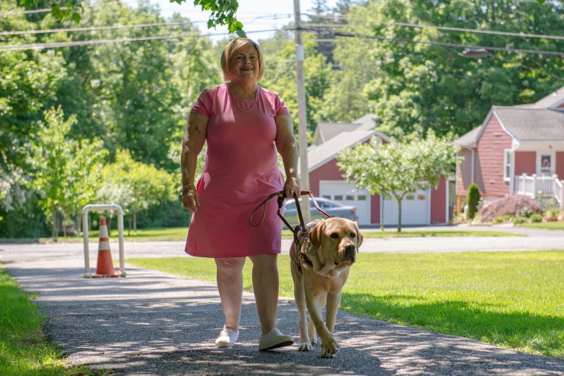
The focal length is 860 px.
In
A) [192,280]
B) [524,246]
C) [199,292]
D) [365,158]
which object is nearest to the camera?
[199,292]

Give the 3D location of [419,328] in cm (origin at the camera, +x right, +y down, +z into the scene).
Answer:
(115, 118, 718)

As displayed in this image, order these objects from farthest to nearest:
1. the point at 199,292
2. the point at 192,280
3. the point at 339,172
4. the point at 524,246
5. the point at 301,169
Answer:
the point at 339,172 → the point at 301,169 → the point at 524,246 → the point at 192,280 → the point at 199,292

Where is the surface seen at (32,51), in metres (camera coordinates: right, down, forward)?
(-10.25, -5.60, 35.28)

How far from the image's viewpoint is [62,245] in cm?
2962

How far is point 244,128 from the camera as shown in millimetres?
6086

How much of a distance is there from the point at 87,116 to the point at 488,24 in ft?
79.1

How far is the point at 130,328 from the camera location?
24.0 ft

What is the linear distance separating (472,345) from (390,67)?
47689mm

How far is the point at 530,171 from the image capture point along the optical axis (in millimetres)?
42656

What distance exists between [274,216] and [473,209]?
126 ft

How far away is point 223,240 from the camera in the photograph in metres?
6.17

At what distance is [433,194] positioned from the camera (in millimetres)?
47594

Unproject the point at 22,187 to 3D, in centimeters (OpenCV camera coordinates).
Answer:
(-1106, -3, 3666)

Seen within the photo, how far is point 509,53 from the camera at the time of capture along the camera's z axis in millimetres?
50469

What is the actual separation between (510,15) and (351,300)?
44385 millimetres

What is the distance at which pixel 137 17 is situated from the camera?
58.3 metres

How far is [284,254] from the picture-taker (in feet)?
75.5

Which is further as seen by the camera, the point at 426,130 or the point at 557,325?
the point at 426,130

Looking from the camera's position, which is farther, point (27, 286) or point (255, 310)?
point (27, 286)

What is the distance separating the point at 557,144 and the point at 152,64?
1045 inches

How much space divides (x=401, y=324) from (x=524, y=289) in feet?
12.7

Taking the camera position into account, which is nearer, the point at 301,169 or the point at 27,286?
the point at 27,286
